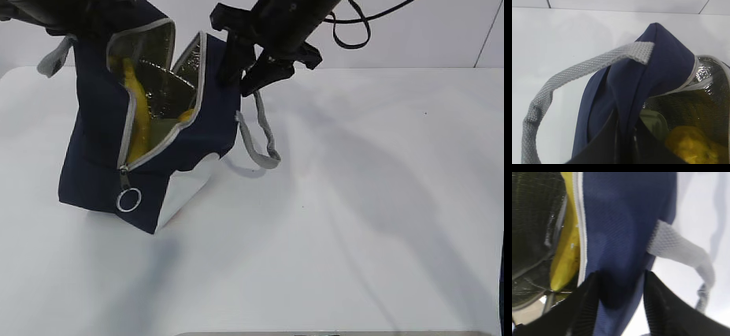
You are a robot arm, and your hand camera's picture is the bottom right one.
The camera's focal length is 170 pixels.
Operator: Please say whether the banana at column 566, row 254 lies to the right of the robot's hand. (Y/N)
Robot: N
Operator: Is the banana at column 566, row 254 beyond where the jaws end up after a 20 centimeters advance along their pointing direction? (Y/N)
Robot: N
